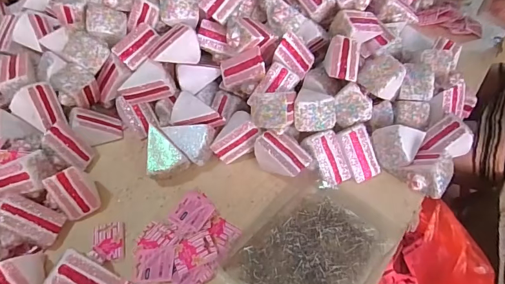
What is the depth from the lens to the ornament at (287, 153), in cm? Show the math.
Edge pixels: (260, 135), (298, 174)
Physical size across the view ≈ 9.1 cm
Size in the image = √((298 − 260)² + (174 − 135)²) = 54 px
Focal length ≈ 360 px
Depth = focal length × physical size ÷ size in the image = 360 × 9.1 ÷ 54 = 60.7 cm
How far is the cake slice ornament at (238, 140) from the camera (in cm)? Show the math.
Edge pixels: (250, 115), (218, 158)
Physical size across the view ≈ 9.6 cm
Size in the image = √((250 − 218)² + (158 − 115)²) = 54 px
Depth = focal length × physical size ÷ size in the image = 360 × 9.6 ÷ 54 = 64.0 cm
